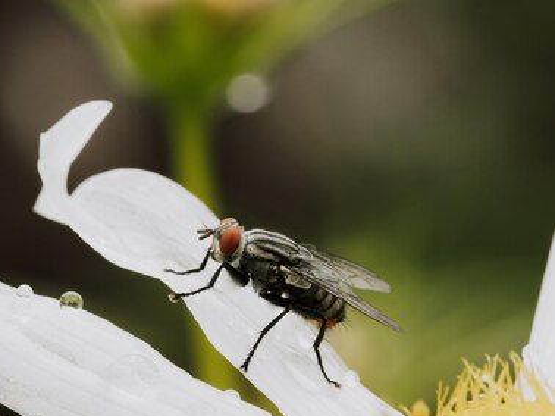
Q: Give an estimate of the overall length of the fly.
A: about 12 mm
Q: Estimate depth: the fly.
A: about 129 mm
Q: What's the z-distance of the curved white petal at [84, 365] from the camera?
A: about 113 mm
